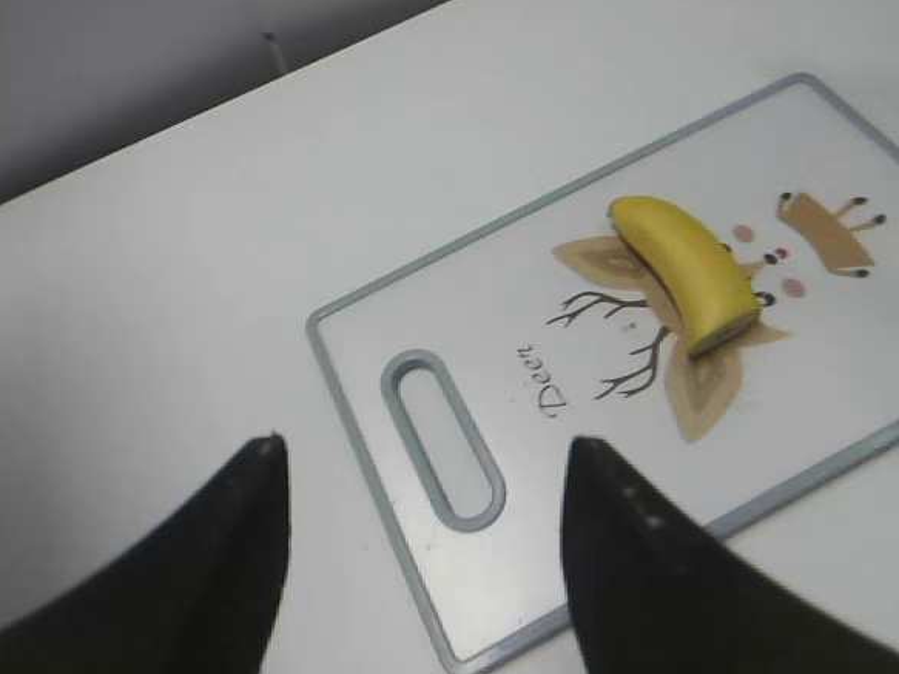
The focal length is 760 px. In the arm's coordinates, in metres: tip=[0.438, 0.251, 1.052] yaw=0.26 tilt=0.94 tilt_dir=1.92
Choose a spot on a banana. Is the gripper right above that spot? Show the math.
Banana: pixel (694, 266)
Going straight down, the gripper lands: below the picture
Error right in the picture: about 0.122 m
Error up in the picture: about 0.198 m
Picture right, in the arm's axes = (cos(yaw), sin(yaw)) = (cos(0.26), sin(0.26)) = (0.966, 0.257)
Picture up, in the arm's axes = (-sin(yaw), cos(yaw)) = (-0.257, 0.966)
Move = error right * picture right + error up * picture up = 0.122 * (0.966, 0.257) + 0.198 * (-0.257, 0.966) = (0.067, 0.223) m
Target = tip + move = (0.438, 0.251) + (0.067, 0.223) = (0.505, 0.474) m
Distance to move = sqrt(0.067^2 + 0.223^2) = 0.233 m
Lined up (within 0.02 m)? 0.233 >= 0.02, so no
